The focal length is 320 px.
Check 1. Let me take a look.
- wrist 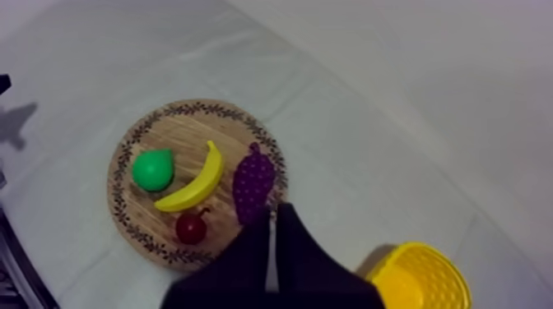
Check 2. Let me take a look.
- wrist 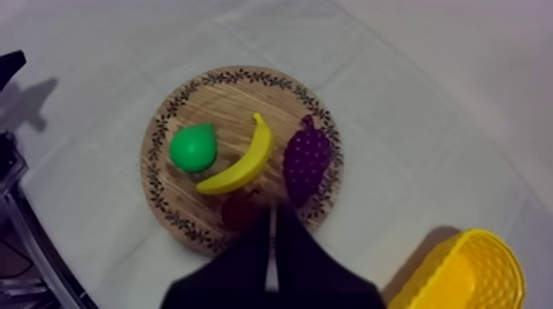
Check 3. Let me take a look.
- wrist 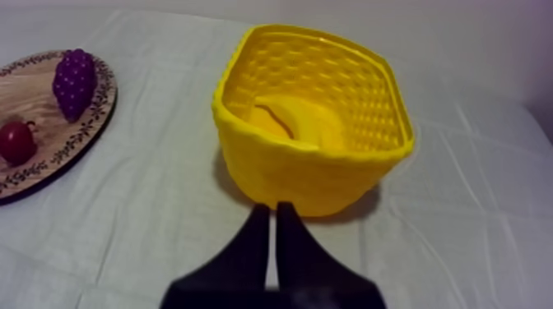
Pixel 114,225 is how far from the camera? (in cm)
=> 26.5
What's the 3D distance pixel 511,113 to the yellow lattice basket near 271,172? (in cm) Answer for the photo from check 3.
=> 64.1
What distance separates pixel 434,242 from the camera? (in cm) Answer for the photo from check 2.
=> 46.9
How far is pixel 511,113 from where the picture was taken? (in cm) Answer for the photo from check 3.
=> 60.0
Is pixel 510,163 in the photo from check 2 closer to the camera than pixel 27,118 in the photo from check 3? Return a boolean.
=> false
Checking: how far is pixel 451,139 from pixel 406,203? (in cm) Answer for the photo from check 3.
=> 18.8
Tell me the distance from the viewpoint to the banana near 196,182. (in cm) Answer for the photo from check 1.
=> 48.2
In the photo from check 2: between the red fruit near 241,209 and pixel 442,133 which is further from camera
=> pixel 442,133
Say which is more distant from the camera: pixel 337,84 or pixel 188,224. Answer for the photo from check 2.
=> pixel 337,84
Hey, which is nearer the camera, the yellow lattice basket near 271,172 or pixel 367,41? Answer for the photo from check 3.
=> yellow lattice basket near 271,172
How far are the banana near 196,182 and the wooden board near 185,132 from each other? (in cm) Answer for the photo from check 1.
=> 11.1
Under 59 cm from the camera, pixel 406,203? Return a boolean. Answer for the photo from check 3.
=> true
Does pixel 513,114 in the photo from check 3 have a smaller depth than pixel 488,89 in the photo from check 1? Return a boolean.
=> false
